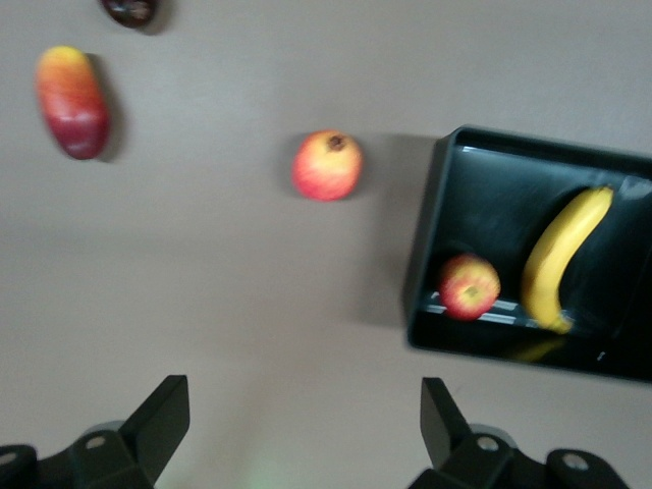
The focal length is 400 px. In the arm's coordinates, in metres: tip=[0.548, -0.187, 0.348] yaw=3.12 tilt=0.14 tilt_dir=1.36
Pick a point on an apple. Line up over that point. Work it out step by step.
Apple: pixel (327, 167)
Where the gripper would land: (327, 235)
Offset right in the picture ≈ 0.004 m
Offset up in the picture ≈ 0.087 m
Picture right, in the arm's axes = (cos(yaw), sin(yaw)) = (cos(3.12), sin(3.12)) = (-1.000, 0.022)
Picture up, in the arm's axes = (-sin(yaw), cos(yaw)) = (-0.022, -1.000)
Move = offset right × picture right + offset up × picture up = 0.004 × (-1.000, 0.022) + 0.087 × (-0.022, -1.000) = (-0.006, -0.087) m
Goal = tip + move = (0.548, -0.187) + (-0.006, -0.087) = (0.542, -0.274) m
Length of the move = √((-0.006)² + (-0.087)²) = 0.087 m
Lined up before the move (within 0.02 m)? 0.087 ≥ 0.02, so no
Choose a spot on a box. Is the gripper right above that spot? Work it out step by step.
Box: pixel (496, 185)
Where the gripper would land: (327, 235)
Offset right in the picture ≈ 0.210 m
Offset up in the picture ≈ 0.059 m
Picture right, in the arm's axes = (cos(yaw), sin(yaw)) = (cos(3.12), sin(3.12)) = (-1.000, 0.022)
Picture up, in the arm's axes = (-sin(yaw), cos(yaw)) = (-0.022, -1.000)
Move = offset right × picture right + offset up × picture up = 0.210 × (-1.000, 0.022) + 0.059 × (-0.022, -1.000) = (-0.211, -0.054) m
Goal = tip + move = (0.548, -0.187) + (-0.211, -0.054) = (0.337, -0.241) m
Length of the move = √((-0.211)² + (-0.054)²) = 0.218 m
Lined up (within 0.02 m)? 0.218 ≥ 0.02, so no
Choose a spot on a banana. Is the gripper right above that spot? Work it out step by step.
Banana: pixel (562, 238)
Where the gripper would land: (327, 235)
Offset right in the picture ≈ 0.277 m
Offset up in the picture ≈ -0.002 m
Picture right, in the arm's axes = (cos(yaw), sin(yaw)) = (cos(3.12), sin(3.12)) = (-1.000, 0.022)
Picture up, in the arm's axes = (-sin(yaw), cos(yaw)) = (-0.022, -1.000)
Move = offset right × picture right + offset up × picture up = 0.277 × (-1.000, 0.022) + (-0.002) × (-0.022, -1.000) = (-0.277, 0.008) m
Goal = tip + move = (0.548, -0.187) + (-0.277, 0.008) = (0.271, -0.179) m
Length of the move = √((-0.277)² + 0.008²) = 0.277 m
Lined up (within 0.02 m)? 0.277 ≥ 0.02, so no
